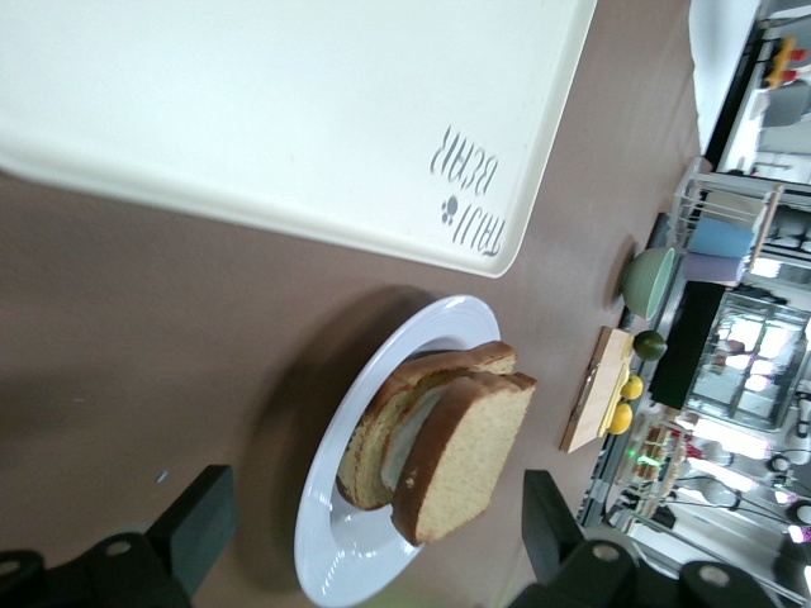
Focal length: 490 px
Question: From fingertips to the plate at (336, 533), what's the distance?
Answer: 157 mm.

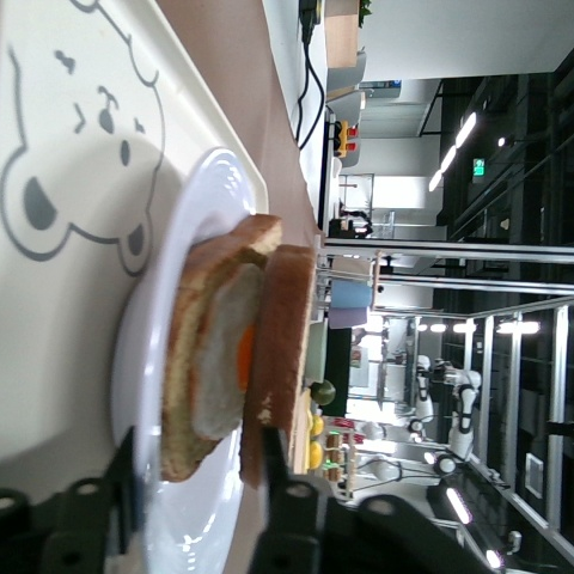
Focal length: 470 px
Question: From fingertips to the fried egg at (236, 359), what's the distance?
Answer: 44 mm.

